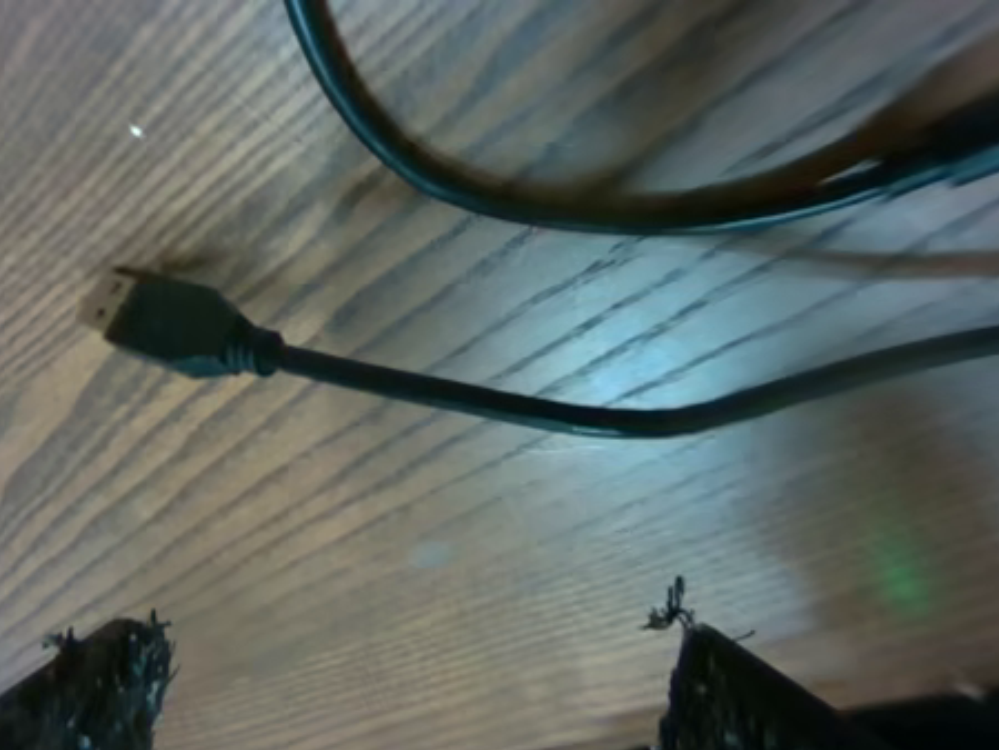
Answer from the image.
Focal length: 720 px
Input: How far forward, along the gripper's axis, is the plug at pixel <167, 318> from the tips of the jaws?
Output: about 53 millimeters
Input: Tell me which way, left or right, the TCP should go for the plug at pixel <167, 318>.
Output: left
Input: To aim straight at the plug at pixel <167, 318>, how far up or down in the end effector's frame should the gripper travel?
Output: 30 millimeters up
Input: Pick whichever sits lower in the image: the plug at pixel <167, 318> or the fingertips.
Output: the fingertips
